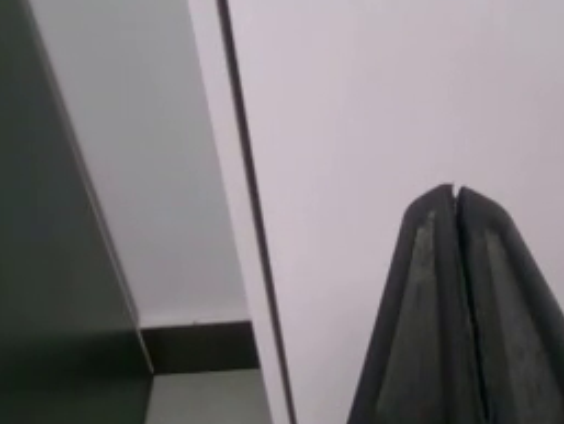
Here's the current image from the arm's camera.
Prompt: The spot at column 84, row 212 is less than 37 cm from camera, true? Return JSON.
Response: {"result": false}

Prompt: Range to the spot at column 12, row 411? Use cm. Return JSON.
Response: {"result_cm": 50}

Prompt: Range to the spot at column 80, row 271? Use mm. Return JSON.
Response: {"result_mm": 636}

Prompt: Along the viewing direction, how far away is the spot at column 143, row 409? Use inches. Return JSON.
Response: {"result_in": 30}

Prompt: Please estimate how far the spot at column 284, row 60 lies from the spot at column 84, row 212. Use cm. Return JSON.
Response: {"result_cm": 41}

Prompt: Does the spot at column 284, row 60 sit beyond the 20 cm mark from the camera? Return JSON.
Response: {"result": true}

